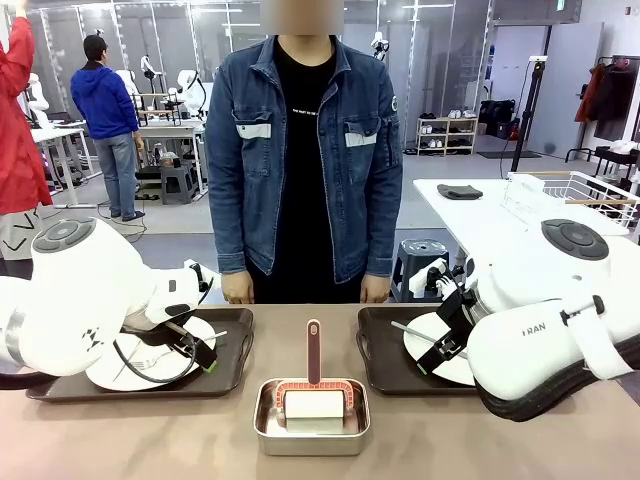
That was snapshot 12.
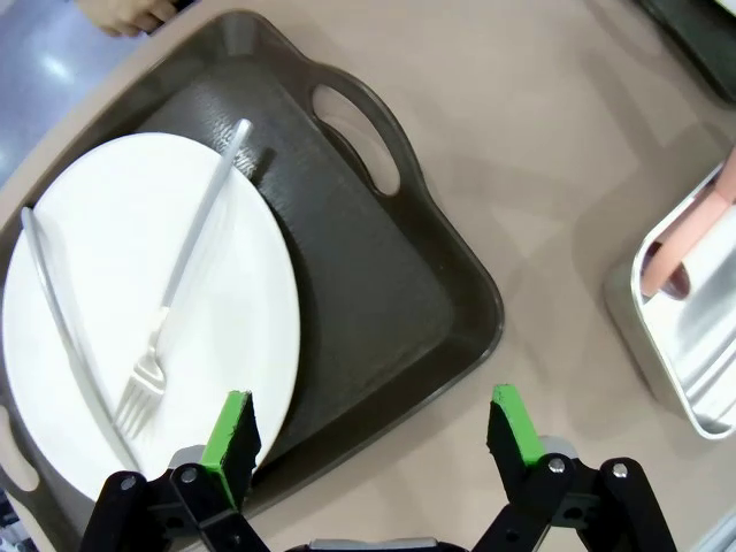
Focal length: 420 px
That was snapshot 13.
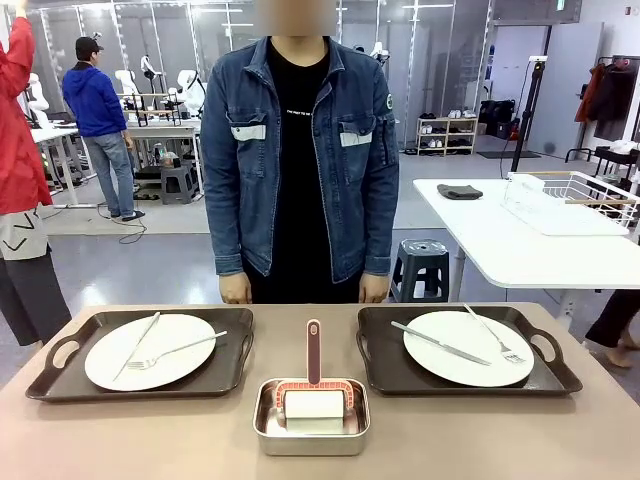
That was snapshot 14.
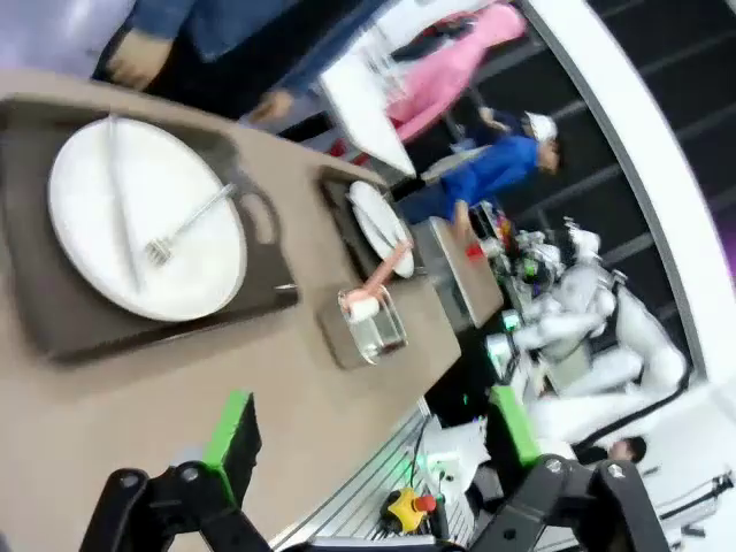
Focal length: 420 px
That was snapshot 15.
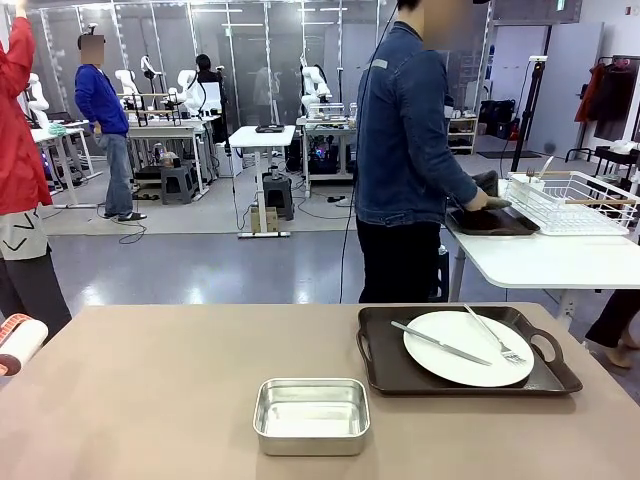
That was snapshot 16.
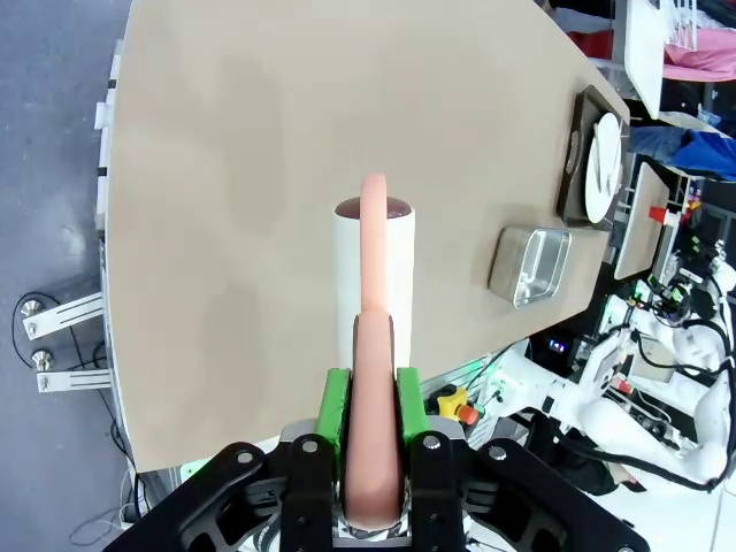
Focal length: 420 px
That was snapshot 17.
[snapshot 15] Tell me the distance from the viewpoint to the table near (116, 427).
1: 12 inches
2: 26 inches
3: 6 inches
1: 12 inches
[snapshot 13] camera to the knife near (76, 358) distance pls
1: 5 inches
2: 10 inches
2: 10 inches
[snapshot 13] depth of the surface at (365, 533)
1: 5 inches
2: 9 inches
2: 9 inches
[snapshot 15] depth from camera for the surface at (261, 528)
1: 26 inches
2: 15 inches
2: 15 inches
